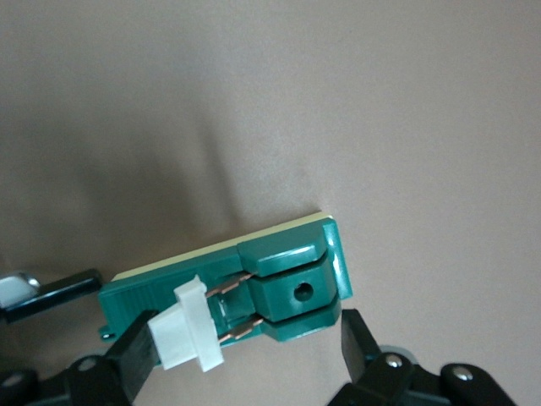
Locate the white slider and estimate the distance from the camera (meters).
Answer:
(188, 329), 0.134 meters

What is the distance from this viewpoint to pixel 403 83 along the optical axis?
0.624 feet

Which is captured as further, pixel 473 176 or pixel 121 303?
pixel 473 176

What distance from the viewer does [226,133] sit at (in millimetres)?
177

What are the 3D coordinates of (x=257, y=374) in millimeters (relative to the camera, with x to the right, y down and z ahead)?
(-9, 102, 195)

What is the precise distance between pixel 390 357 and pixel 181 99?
151 mm

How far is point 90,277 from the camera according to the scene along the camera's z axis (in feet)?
0.509

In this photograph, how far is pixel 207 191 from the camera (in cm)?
17.8

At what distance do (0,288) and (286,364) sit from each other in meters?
0.151

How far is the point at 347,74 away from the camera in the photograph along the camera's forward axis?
18.4 cm

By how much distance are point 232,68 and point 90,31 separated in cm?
7.1

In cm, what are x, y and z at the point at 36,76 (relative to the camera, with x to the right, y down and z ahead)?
(-11.6, -6.3, 15.9)

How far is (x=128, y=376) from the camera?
12.1 centimetres

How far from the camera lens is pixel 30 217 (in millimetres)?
164

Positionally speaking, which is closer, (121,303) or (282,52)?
(121,303)

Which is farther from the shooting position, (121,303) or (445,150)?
(445,150)

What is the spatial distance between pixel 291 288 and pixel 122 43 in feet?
0.480

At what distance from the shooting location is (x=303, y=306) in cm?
14.4
